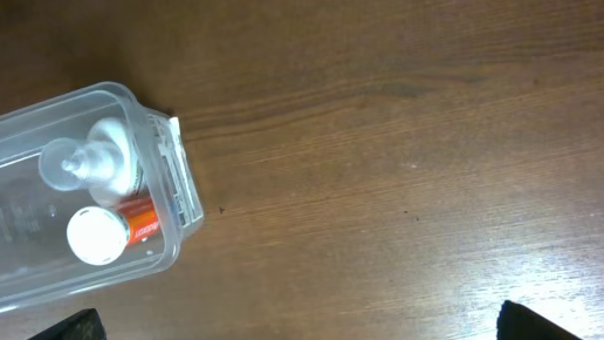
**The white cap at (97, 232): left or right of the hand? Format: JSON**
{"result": "left"}

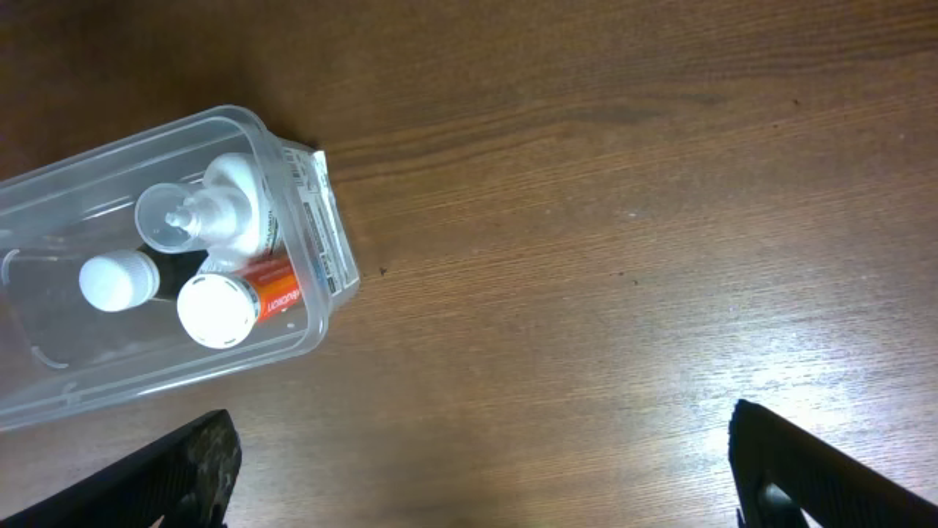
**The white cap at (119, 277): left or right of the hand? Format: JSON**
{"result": "left"}

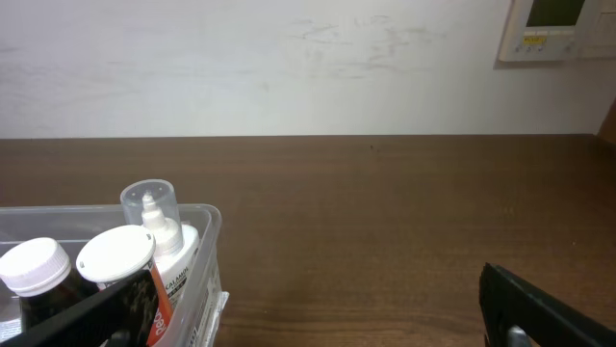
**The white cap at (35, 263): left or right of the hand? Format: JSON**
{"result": "left"}

